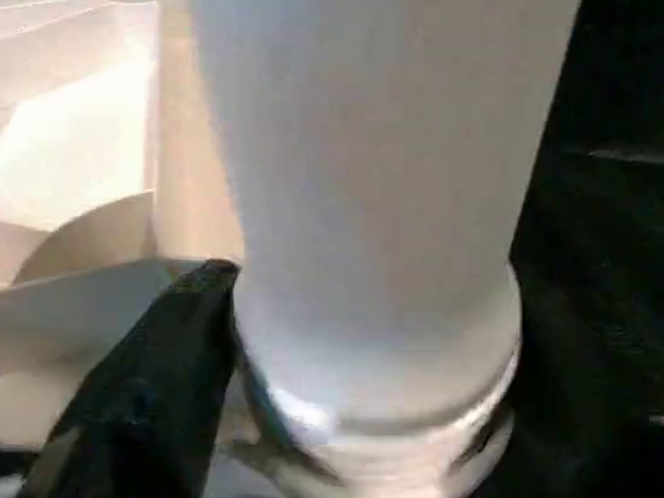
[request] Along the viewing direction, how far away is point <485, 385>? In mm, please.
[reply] 72
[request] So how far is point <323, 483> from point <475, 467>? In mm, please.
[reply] 26
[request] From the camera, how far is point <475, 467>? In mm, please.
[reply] 78
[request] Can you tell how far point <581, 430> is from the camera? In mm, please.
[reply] 64
